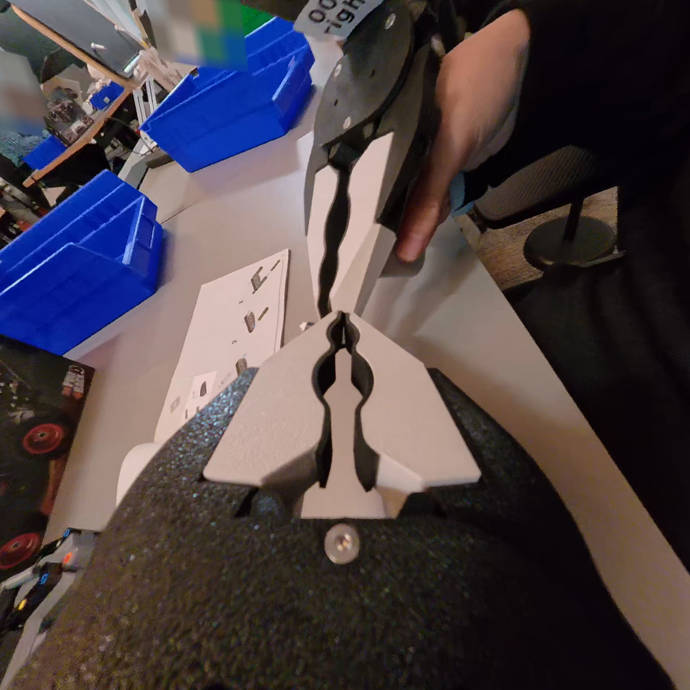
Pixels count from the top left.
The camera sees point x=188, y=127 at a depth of 523 millimetres.
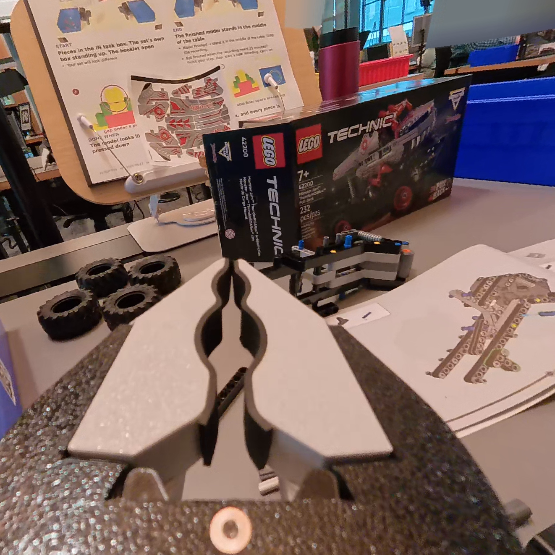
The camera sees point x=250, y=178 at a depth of 344 millimetres.
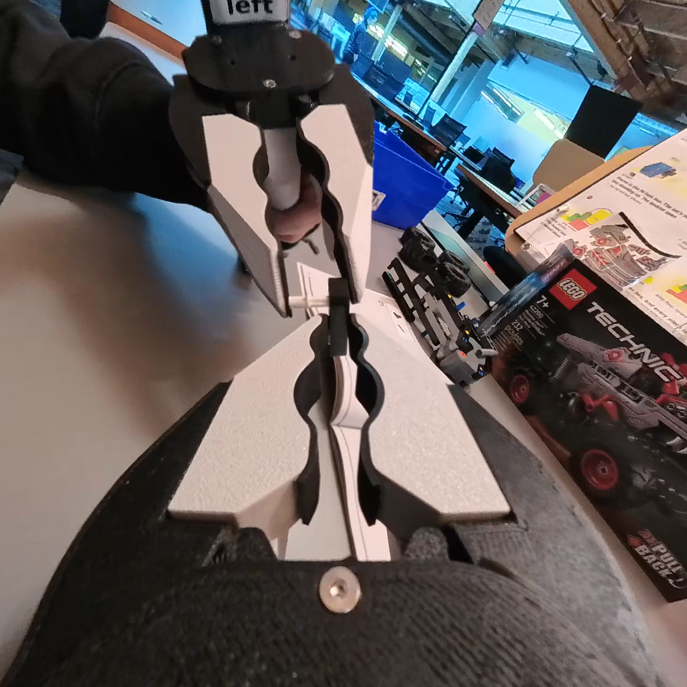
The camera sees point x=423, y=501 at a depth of 65 millimetres.
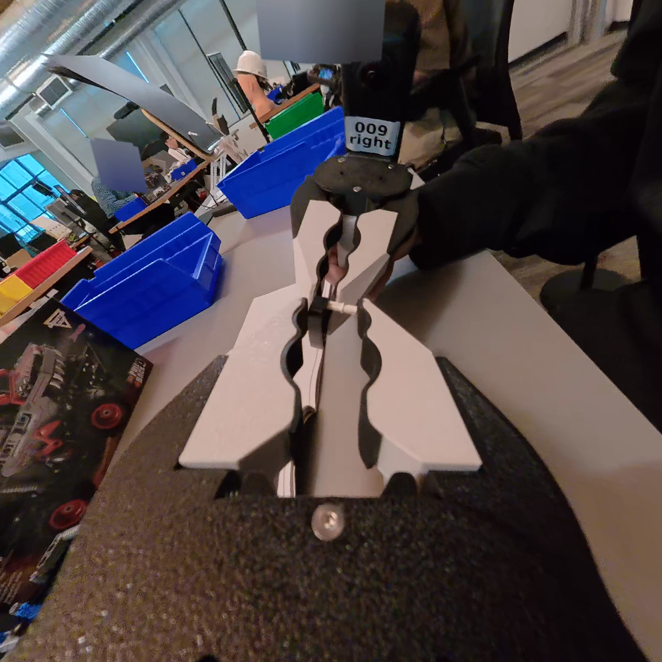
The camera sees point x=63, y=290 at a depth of 1718 millimetres.
